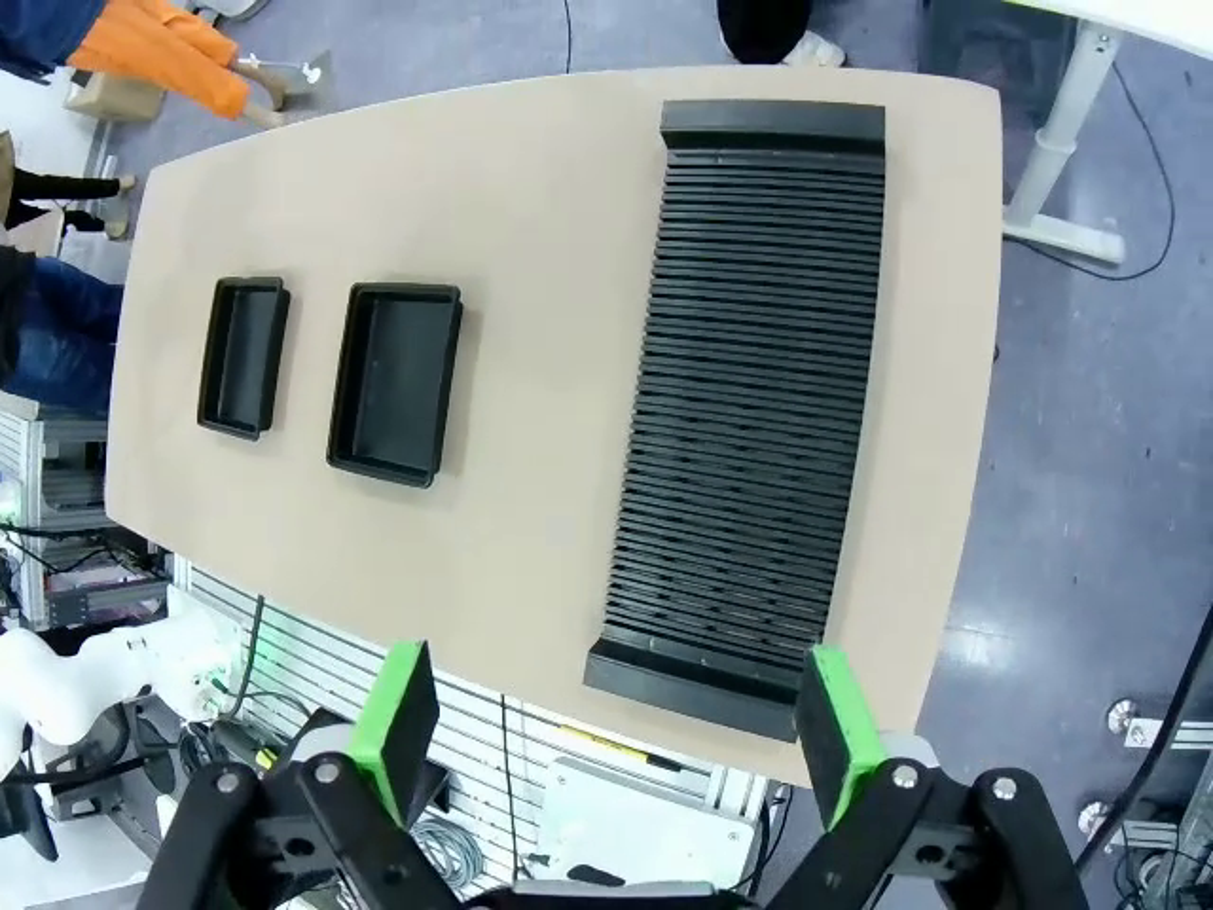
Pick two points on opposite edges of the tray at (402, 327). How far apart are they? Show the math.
Actual size ≈ 19.2 cm
Edges: (380, 479), (407, 286)
Size in the image = √((407 − 380)² + (479 − 286)²) = 195 px
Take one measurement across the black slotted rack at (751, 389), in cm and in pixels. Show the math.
Actual size ≈ 17.6 cm
Edges: (635, 396), (858, 427)
Size in the image = √((858 − 635)² + (427 − 396)²) = 225 px
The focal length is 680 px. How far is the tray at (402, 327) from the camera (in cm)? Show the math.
Depth = focal length × actual size / size in the image = 680 × 19.2 / 195 = 67.0 cm
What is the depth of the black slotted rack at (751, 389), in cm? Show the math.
Depth = focal length × actual size / size in the image = 680 × 17.6 / 225 = 53.2 cm
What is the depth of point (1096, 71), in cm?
53.5
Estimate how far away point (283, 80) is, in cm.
182.3
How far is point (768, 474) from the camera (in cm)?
50.0
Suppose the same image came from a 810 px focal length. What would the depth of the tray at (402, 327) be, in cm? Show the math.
Depth = focal length × actual size / size in the image = 810 × 19.2 / 195 = 79.8 cm
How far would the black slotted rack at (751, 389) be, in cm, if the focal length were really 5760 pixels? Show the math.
Depth = focal length × actual size / size in the image = 5760 × 17.6 / 225 = 450.6 cm
